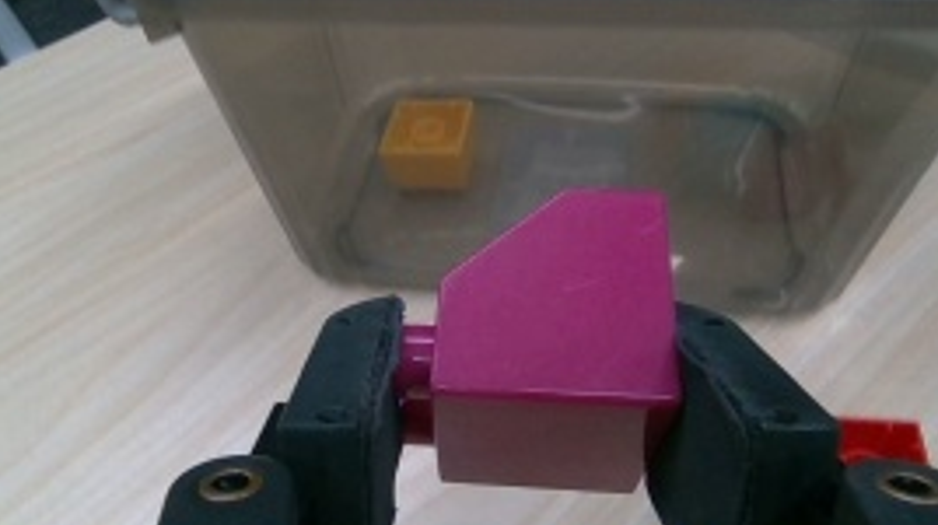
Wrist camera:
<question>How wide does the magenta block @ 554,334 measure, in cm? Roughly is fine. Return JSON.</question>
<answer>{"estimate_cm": 3}</answer>
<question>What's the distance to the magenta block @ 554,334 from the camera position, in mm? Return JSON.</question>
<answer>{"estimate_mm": 91}</answer>
